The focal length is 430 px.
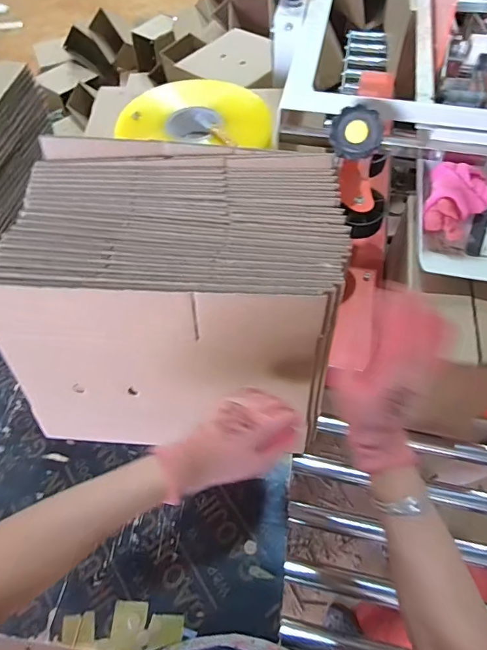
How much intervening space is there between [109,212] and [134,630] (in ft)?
1.774

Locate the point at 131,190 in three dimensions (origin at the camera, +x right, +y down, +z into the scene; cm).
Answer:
(-14.4, -17.5, 54.2)

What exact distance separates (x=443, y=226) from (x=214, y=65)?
3.284 ft

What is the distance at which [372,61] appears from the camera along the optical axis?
126.5 centimetres

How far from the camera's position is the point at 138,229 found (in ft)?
1.660

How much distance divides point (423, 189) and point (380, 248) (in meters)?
0.194

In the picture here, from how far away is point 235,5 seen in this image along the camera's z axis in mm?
1509

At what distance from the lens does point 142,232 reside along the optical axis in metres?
0.503

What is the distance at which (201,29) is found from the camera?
1.848 metres

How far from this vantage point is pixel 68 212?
522mm

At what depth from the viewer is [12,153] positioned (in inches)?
34.05

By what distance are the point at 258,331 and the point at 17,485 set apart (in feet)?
1.539

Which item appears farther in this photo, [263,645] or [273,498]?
[273,498]

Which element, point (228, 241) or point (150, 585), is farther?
point (150, 585)

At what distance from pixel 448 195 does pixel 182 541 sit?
1.966 ft

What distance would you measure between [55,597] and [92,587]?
4.8 centimetres

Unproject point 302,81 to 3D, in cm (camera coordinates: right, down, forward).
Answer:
(8.9, -36.9, 62.3)

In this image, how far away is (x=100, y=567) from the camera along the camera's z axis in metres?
0.625

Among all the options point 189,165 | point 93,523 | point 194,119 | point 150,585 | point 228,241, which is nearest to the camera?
point 93,523

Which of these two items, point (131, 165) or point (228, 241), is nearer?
point (228, 241)

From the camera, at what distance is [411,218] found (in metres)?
0.594

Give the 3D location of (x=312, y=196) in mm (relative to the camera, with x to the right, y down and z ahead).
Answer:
(86, -160, 519)

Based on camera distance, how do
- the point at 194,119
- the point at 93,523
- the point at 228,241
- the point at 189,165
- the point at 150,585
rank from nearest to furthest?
the point at 93,523
the point at 228,241
the point at 189,165
the point at 150,585
the point at 194,119
